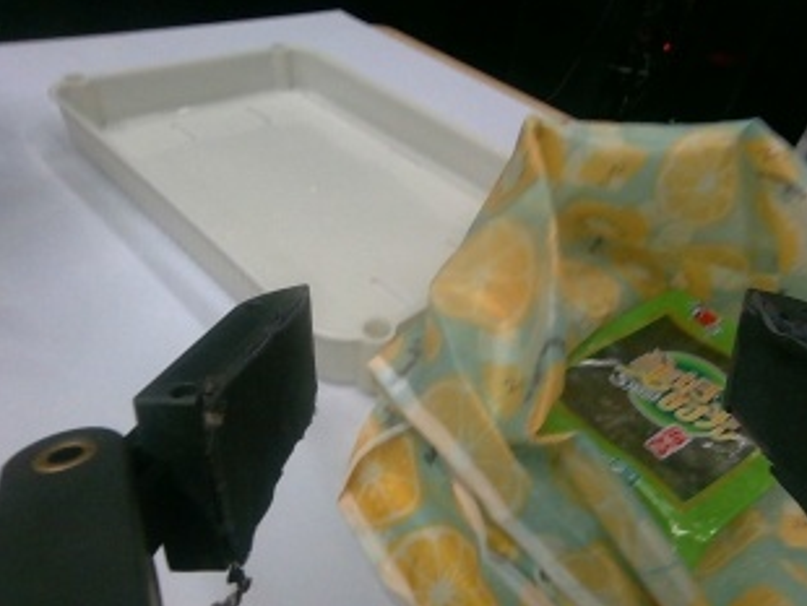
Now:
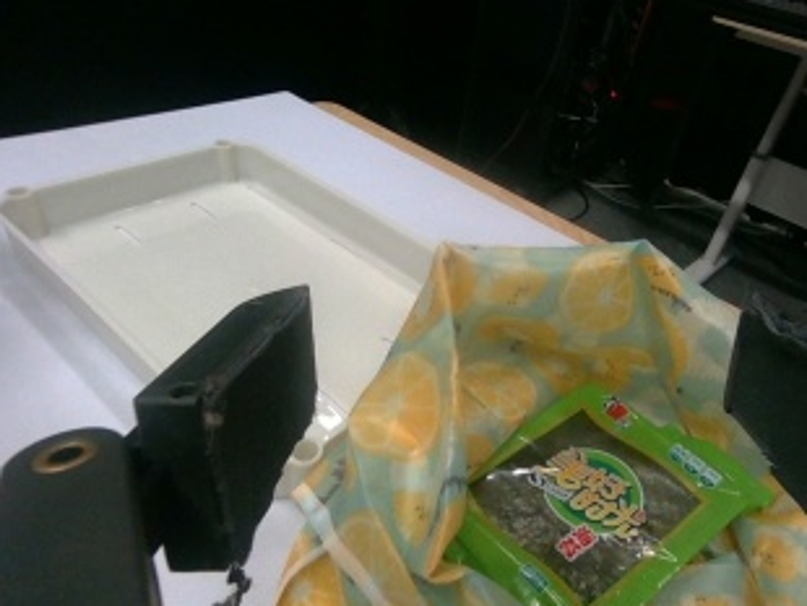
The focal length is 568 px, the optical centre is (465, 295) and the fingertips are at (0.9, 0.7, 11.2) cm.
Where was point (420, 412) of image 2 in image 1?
[509, 282]
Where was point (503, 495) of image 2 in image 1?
[585, 392]
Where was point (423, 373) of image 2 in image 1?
[514, 240]
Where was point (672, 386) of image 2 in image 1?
[774, 288]
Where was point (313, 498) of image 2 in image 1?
[390, 370]
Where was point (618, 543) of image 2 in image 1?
[712, 445]
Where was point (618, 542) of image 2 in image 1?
[712, 444]
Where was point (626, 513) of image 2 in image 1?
[719, 417]
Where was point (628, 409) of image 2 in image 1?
[718, 316]
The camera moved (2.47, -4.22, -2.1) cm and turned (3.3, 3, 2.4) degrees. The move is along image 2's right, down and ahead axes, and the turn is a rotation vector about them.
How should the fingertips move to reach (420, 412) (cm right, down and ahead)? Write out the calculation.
In image 1: (509, 282)
Lens distortion: small
Corrected for the turn = (509, 282) rotated by (-3.3, -3, -2.4) degrees = (479, 314)
Shift in y = 314 - 412 = -98 px
Pixels from centre = 314 - 295 = 19 px
Depth = (focal length * move down - pixels from centre * move ahead) / shift = (568 * (-4.22) - 19 * (-2.1)) / (-98) = (-2396.96 - (-39.9)) / (-98) = -2357.06 / (-98) = 24.1 cm
Right of the camera = (x - centre x) * depth / focal length = (420 - 465) * 24.1 / 568 = -1.9 cm
Down from the camera = (y - centre y) * depth / focal length = (412 - 295) * 24.1 / 568 = 5.0 cm
From the fingertips = (right, down, depth) - fingertips = (-1.9, 5.0, 24.1) - (0.9, 0.7, 11.2) = (-2.8, 4.3, 12.9) cm
Between the fingers? no
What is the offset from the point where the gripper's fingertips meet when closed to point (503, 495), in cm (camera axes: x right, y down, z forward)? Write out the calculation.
In image 1: (585, 392)
Lens distortion: small
Corrected for the turn = (585, 392) rotated by (-3.3, -3, -2.4) degrees = (560, 420)
Shift in y = 420 - 495 = -75 px
Pixels from centre = 420 - 295 = 125 px
Depth = (focal length * move down - pixels from centre * move ahead) / shift = (568 * (-4.22) - 125 * (-2.1)) / (-75) = (-2396.96 - (-262.5)) / (-75) = -2134.46 / (-75) = 28.5 cm
Right of the camera = (x - centre x) * depth / focal length = (503 - 465) * 28.5 / 568 = 1.9 cm
Down from the camera = (y - centre y) * depth / focal length = (495 - 295) * 28.5 / 568 = 10.0 cm
From the fingertips = (right, down, depth) - fingertips = (1.9, 10.0, 28.5) - (0.9, 0.7, 11.2) = (1.0, 9.3, 17.3) cm
Between the fingers? no
